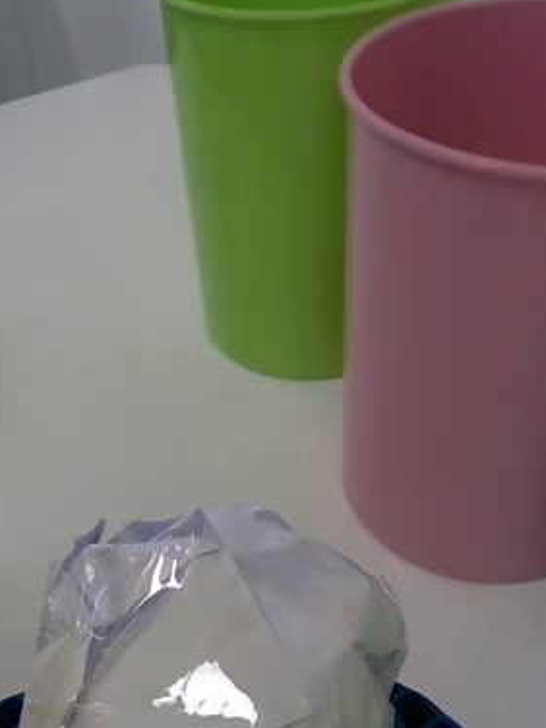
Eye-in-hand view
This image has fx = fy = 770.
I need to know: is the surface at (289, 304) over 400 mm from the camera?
yep
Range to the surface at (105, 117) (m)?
0.847 m
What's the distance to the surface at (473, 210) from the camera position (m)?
0.260 m
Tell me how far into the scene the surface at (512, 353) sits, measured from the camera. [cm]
29.0 cm
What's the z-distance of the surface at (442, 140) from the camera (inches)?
15.1 in
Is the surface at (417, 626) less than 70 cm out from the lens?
yep
